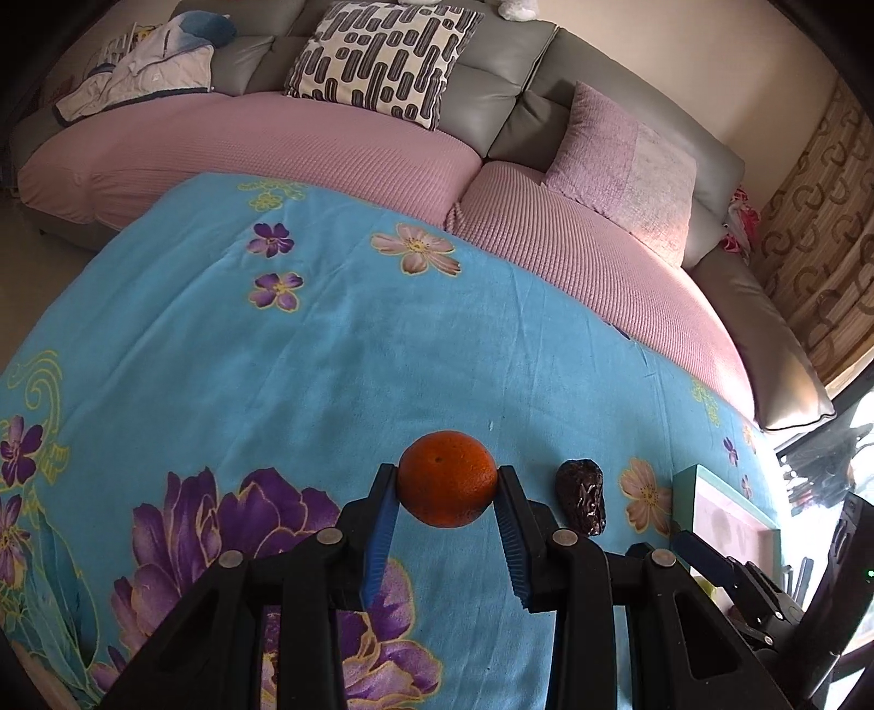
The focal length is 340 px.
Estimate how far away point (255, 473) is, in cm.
15.3
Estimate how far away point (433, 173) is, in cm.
46.3
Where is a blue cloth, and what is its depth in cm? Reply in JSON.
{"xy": [262, 341], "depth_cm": 19.4}
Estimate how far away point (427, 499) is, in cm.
10.5
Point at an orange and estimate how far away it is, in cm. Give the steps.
Position in the image: (447, 474)
Edges: (397, 478), (497, 478)
Size in pixels = 497 - 397 = 100 px
True size ≈ 3.4 cm
Distance = focal length × true size / size in pixels = 340 × 3.4 / 100 = 11.6 cm
